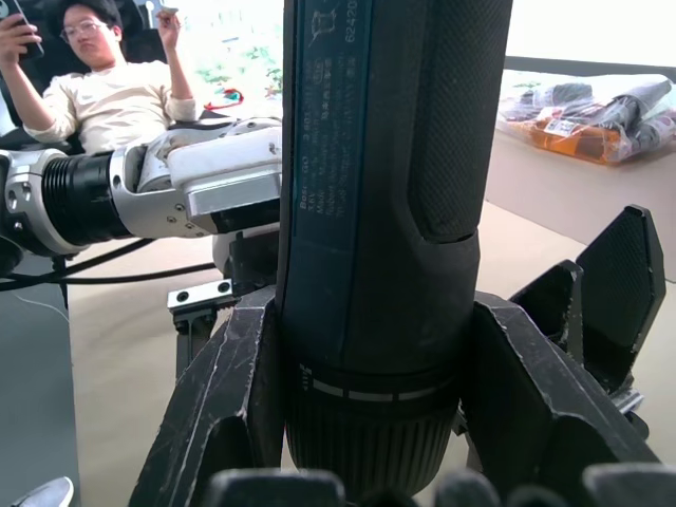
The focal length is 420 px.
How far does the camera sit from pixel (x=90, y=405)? 9.7 in
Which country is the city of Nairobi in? Nairobi is in Kenya.
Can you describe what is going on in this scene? A gripper with black jaws is holding a dark cylindrical tool upright above a light-coloured table. Behind it are a silver and black robot arm and a person in a cream top looking at a phone. A clear plastic bag with orange and grey contents lies off to the right.
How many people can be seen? One
